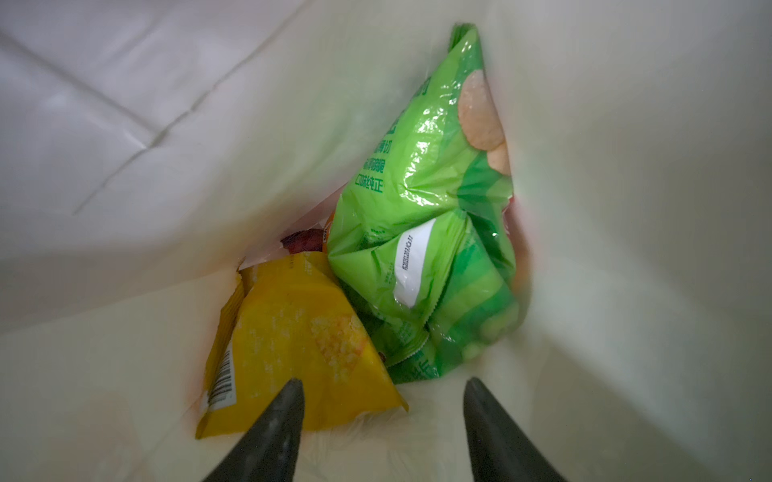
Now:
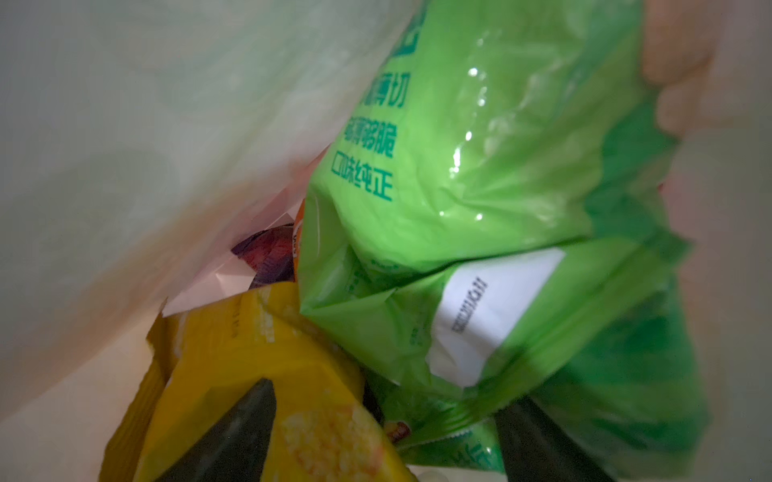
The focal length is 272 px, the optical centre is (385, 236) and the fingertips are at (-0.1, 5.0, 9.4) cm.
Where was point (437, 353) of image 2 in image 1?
[397, 286]
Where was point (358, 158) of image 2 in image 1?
[368, 175]
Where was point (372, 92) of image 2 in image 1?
[377, 148]
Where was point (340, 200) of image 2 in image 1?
[358, 196]
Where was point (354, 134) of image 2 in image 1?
[367, 165]
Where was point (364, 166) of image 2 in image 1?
[370, 178]
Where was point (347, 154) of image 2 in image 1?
[363, 174]
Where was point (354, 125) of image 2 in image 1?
[368, 162]
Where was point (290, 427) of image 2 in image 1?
[314, 324]
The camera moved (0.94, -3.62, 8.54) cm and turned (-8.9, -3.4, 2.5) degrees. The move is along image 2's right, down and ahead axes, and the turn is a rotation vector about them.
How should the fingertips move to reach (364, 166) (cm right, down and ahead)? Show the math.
Match in image 1: (370, 178)
Lens distortion: small, but non-square pixels can throw off triangulation
Depth ≈ 7.5 cm
Right of the camera = (x − centre x) × depth ÷ focal length = (364 − 385) × 7.5 ÷ 272 = -0.6 cm
Down from the camera = (y − centre y) × depth ÷ focal length = (166 − 236) × 7.5 ÷ 272 = -1.9 cm
Offset = (right, down, depth) − fingertips = (-0.6, -1.9, 7.5) − (-0.1, 5.0, 9.4) = (-0.5, -6.9, -1.9) cm
Is that point where the fingertips would close? no
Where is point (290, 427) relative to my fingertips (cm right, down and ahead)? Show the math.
Match in image 1: (314, 324)
Lens distortion: small
Without the rotation = (314, 324) rotated by (8.9, 3.4, -2.5) degrees = (336, 281)
Shift in y = 281 − 427 = -146 px
Pixels from centre = 281 − 236 = 45 px
Depth = (focal length × move down − pixels from centre × move ahead) ÷ shift = (272 × (-3.62) − 45 × 8.54) ÷ (-146) = (-984.64 − 384.3) ÷ (-146) = -1368.94 ÷ (-146) = 9.4 cm
Right of the camera ≈ -3.3 cm
Down from the camera ≈ 6.2 cm
Offset = (right, down, depth) − fingertips = (-3.3, 6.2, 9.4) − (-0.1, 5.0, 9.4) = (-3.2, 1.2, 0.0) cm
Is that point where the fingertips would close? maybe
